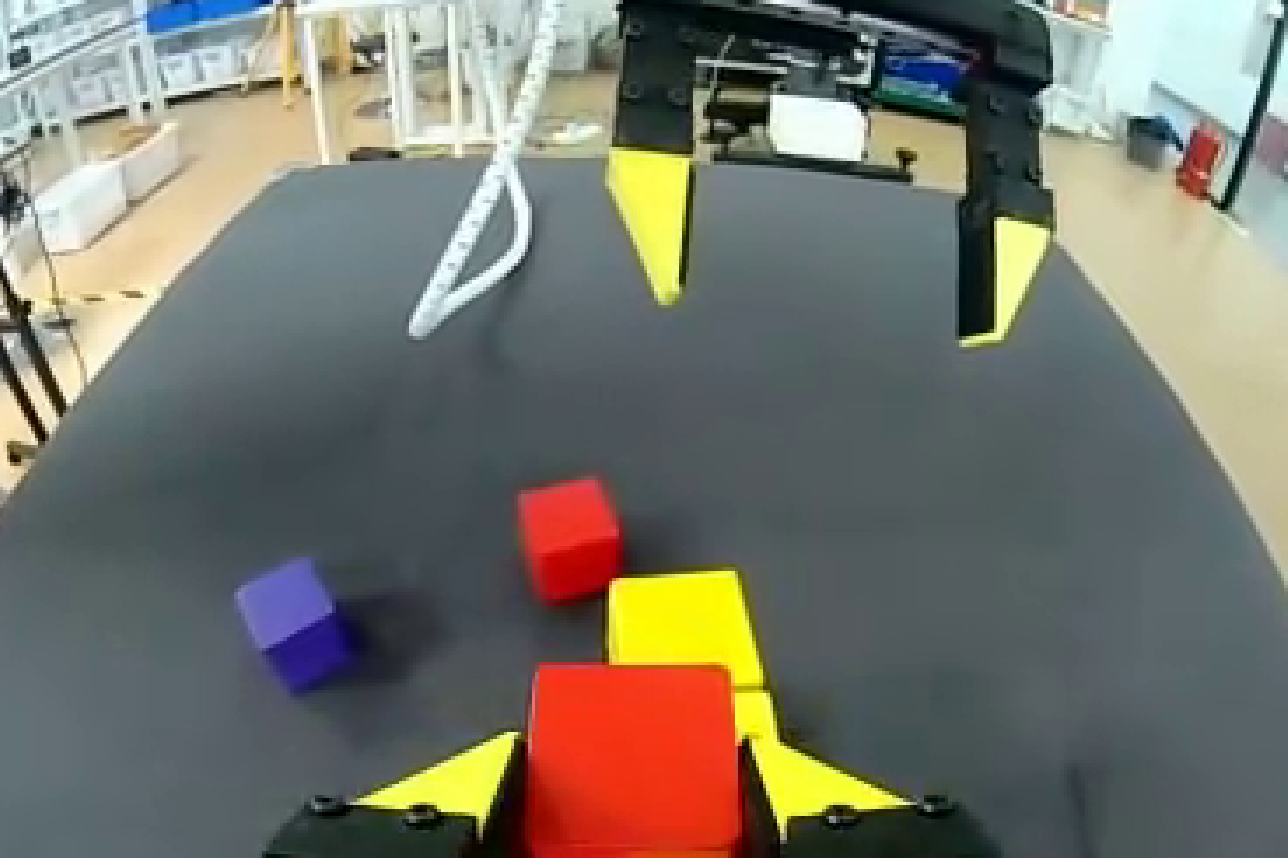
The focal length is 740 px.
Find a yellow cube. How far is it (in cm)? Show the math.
Location: (663, 621)
Opposite edges: (610, 632), (750, 632)
Span in pixels = 750 − 610 = 140 px
Real span ≈ 3.1 cm
Depth = focal length × real span ÷ span in pixels = 740 × 3.1 ÷ 140 = 16.4 cm
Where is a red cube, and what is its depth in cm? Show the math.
Location: (572, 534)
Opposite edges: (558, 484), (584, 597)
Span in pixels = √((584 − 558)² + (597 − 484)²) = 116 px
Real span ≈ 4.2 cm
Depth = focal length × real span ÷ span in pixels = 740 × 4.2 ÷ 116 = 26.8 cm
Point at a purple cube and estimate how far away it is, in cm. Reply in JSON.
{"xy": [292, 614], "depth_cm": 22.2}
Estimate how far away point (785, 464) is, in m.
0.33
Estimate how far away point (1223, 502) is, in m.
0.33
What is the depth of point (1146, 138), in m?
3.30
